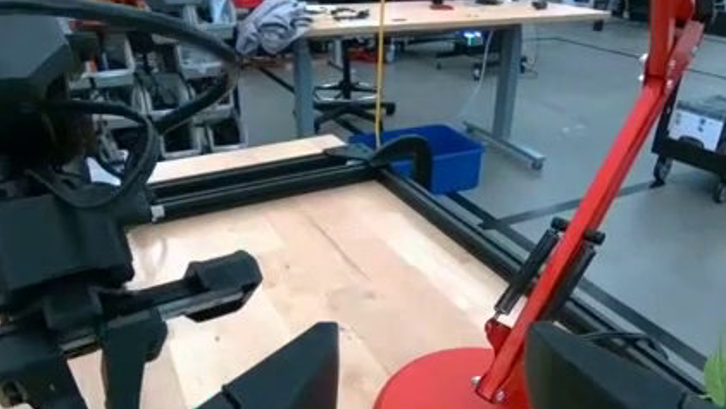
closer one? the point at (x=682, y=280) / the point at (x=673, y=6)
the point at (x=673, y=6)
From this vantage point, how far off is the point at (x=690, y=280), in cm?
approximately 198 cm
Please compute the straight-line distance between the point at (x=435, y=19) and the point at (x=682, y=280). In cm, please.
approximately 144 cm
distance camera the point at (x=116, y=78)
In cm, please.
approximately 206 cm
